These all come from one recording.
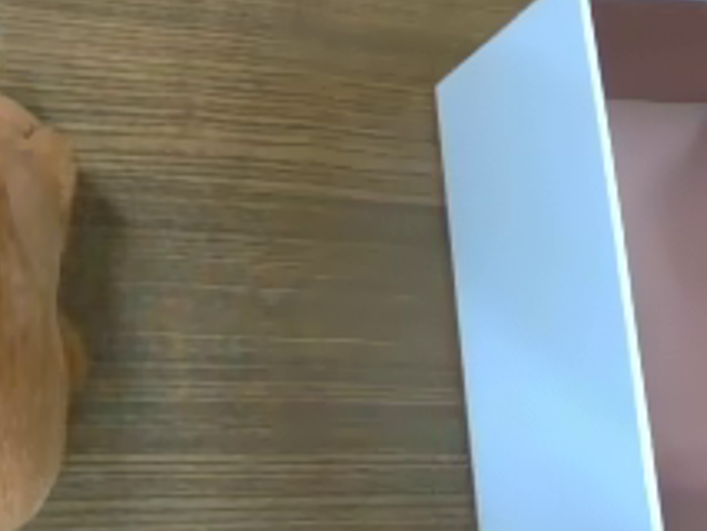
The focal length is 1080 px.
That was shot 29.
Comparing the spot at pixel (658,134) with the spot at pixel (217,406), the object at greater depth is the spot at pixel (658,134).
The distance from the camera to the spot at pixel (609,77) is 14 in.
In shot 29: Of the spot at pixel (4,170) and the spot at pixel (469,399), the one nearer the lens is the spot at pixel (4,170).
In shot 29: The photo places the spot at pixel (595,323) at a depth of 11 in.
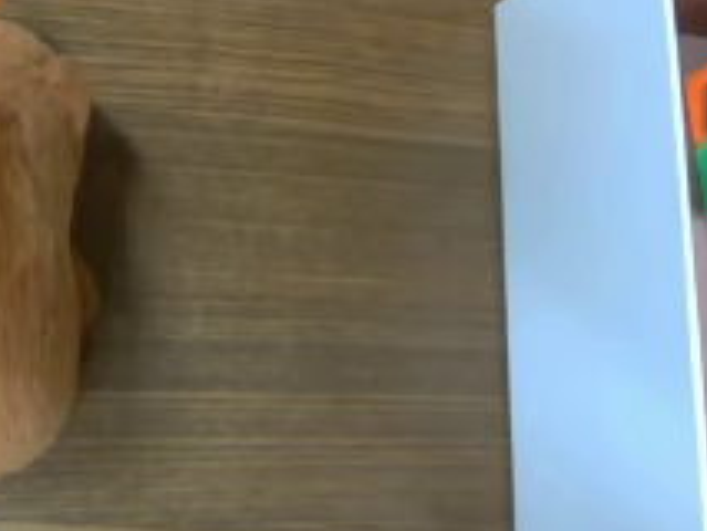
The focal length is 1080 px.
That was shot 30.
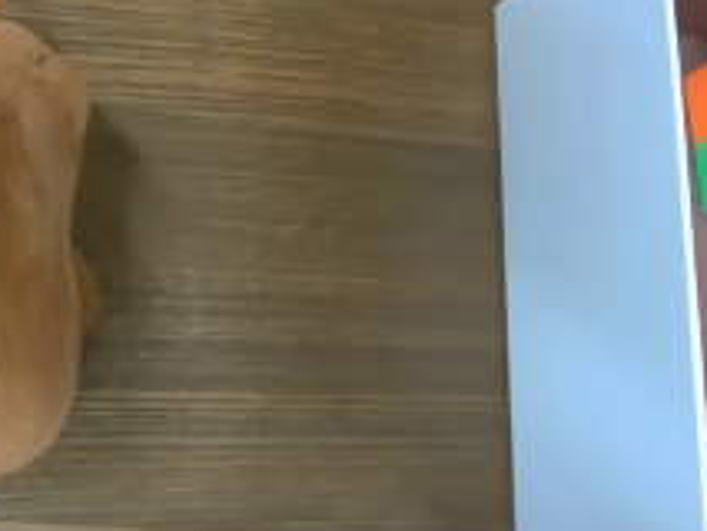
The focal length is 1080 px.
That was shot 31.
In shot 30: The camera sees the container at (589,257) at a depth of 11 in.
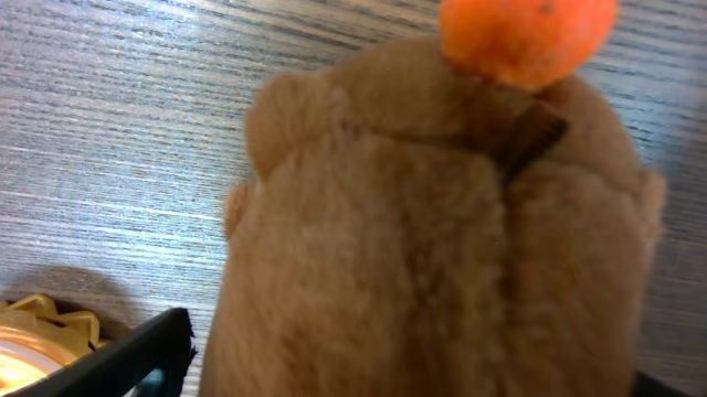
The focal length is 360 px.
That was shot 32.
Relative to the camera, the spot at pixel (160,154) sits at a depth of 4 in.
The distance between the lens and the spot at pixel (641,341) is 6 in.
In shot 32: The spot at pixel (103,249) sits 4 in from the camera.
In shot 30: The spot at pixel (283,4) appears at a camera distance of 13 in.
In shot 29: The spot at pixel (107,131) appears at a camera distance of 13 in.
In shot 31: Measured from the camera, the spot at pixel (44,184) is 9 in away.
